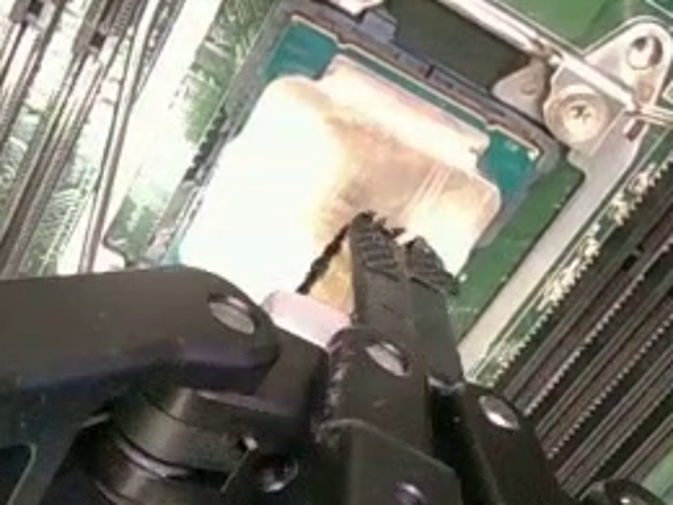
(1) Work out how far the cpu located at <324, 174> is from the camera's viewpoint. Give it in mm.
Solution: 164 millimetres
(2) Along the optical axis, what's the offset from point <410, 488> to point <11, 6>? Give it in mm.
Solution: 66 millimetres
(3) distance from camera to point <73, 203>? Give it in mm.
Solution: 175 millimetres
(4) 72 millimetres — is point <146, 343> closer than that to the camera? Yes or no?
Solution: no
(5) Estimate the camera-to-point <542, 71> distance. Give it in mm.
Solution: 164 millimetres
